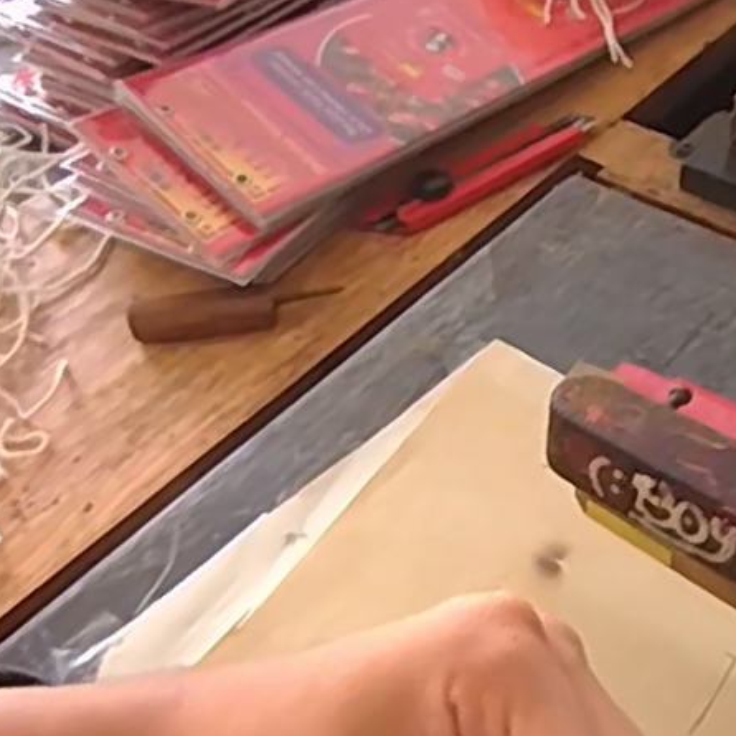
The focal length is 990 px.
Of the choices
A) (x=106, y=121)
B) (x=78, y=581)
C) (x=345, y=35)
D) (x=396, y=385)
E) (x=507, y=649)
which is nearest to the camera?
(x=507, y=649)

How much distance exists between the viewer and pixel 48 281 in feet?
1.645

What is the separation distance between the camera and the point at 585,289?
17.75 inches

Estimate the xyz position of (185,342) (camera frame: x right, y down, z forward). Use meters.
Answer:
(-0.082, -0.012, 0.455)

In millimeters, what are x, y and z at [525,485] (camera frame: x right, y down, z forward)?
(60, 45, 372)

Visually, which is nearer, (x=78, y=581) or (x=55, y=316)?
(x=78, y=581)

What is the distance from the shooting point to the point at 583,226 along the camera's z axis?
482 mm

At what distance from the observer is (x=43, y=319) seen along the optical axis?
482mm

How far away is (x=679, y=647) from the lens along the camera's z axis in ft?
1.047

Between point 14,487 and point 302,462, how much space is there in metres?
0.116

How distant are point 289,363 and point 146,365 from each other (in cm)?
6.5

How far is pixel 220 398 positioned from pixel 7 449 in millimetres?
87

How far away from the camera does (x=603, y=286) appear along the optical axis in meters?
0.451

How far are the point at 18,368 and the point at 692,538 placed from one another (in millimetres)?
312

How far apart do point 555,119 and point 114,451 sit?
29.7cm

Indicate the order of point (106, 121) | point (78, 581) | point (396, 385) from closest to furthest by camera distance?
point (78, 581), point (396, 385), point (106, 121)

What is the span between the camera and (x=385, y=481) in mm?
386

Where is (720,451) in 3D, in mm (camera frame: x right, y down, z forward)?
(99, 24, 271)

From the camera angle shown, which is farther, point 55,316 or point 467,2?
point 467,2

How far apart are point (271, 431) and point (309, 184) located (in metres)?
0.118

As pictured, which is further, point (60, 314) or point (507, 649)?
point (60, 314)

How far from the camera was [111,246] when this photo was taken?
0.512 metres

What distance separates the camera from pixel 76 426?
1.413ft
